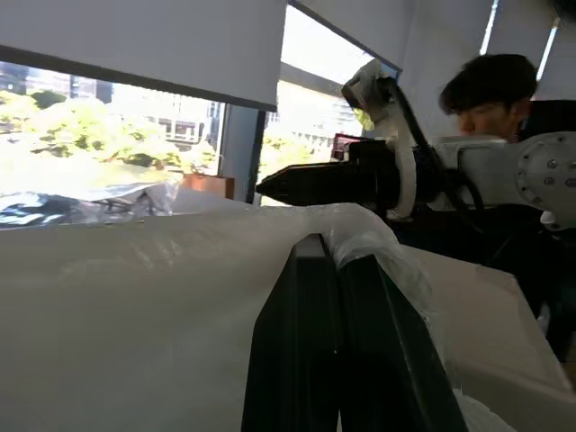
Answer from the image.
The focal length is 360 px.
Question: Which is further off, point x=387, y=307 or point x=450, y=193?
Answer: Point x=450, y=193.

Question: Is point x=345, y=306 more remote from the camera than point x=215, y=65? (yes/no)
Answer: No.

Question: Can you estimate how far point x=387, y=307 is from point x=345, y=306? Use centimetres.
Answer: Approximately 0.8cm.

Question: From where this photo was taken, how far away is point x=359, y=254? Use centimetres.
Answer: Approximately 8.0cm.

